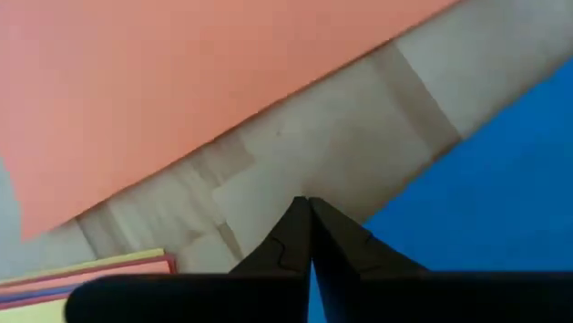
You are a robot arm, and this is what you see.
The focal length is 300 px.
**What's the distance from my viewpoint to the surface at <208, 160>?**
about 4.4 in

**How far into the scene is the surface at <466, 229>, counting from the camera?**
about 4.0 in

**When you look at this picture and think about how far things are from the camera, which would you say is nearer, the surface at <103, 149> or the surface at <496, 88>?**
the surface at <496, 88>

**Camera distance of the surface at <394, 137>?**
about 3.9 in

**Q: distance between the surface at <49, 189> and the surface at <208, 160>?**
about 2.8 in

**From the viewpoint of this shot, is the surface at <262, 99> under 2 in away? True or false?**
false

